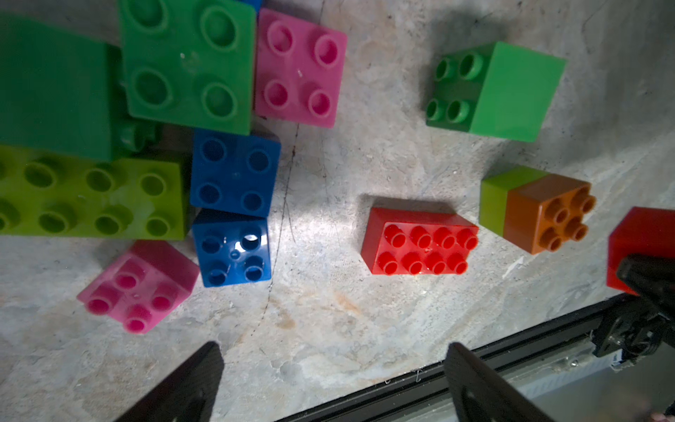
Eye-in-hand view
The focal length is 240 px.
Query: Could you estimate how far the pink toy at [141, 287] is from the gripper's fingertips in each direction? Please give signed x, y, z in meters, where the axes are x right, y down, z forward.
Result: -0.085, -0.020, 0.010
